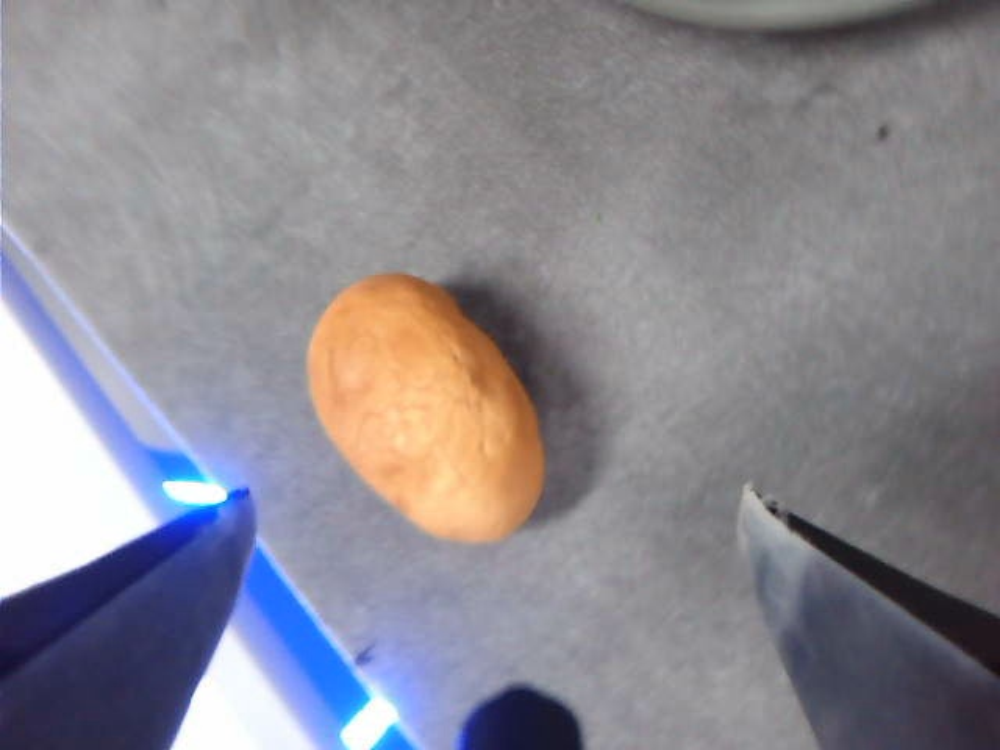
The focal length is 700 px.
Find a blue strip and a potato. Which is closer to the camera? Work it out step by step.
Blue strip: pixel (264, 617), depth ≈ 8.3 cm
Potato: pixel (421, 402), depth ≈ 20.4 cm
Depths: 8.3 < 20.4
Closer to the camera: blue strip
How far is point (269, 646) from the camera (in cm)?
8.4
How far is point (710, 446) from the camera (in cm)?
23.7
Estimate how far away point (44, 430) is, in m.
0.295
